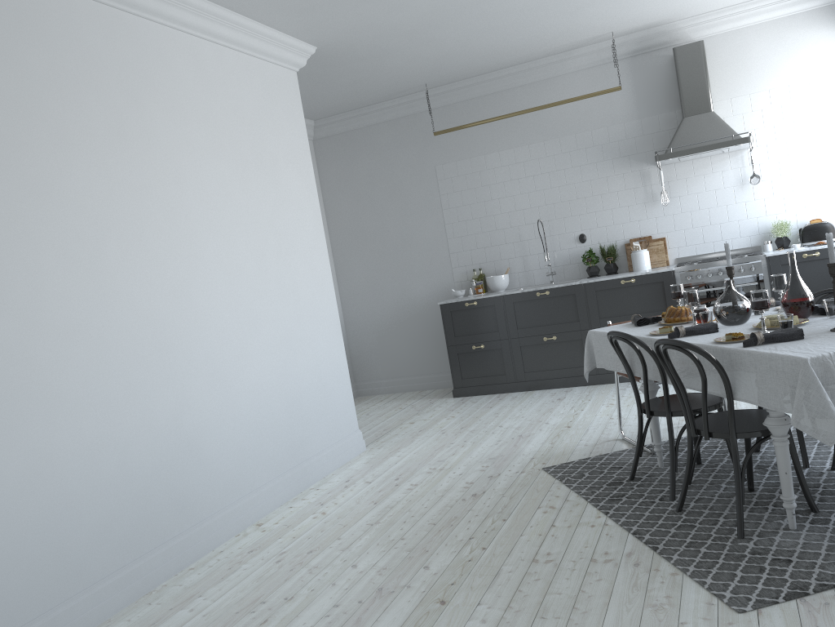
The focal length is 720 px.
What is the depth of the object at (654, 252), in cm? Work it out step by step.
Edges: (626, 255), (667, 249)
True span: about 42.3 cm
Apparent span = sqrt((667 - 626)^2 + (255 - 249)^2) = 41 px
Distance from the camera = focal length * true span / apparent span = 720 * 42.3 / 41 = 742.8 cm
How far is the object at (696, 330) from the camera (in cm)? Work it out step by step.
Edges: (668, 333), (718, 326)
True span: about 26.0 cm
Apparent span = sqrt((718 - 668)^2 + (333 - 326)^2) = 50 px
Distance from the camera = focal length * true span / apparent span = 720 * 26.0 / 50 = 374.4 cm
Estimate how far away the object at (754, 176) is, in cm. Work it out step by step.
Edges: (751, 149), (751, 184)
True span: about 32.7 cm
Apparent span = 184 - 149 = 35 px
Distance from the camera = focal length * true span / apparent span = 720 * 32.7 / 35 = 672.7 cm
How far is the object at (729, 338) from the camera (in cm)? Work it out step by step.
Edges: (713, 339), (748, 336)
True span: about 16.4 cm
Apparent span = sqrt((748 - 713)^2 + (339 - 336)^2) = 35 px
Distance from the camera = focal length * true span / apparent span = 720 * 16.4 / 35 = 337.4 cm
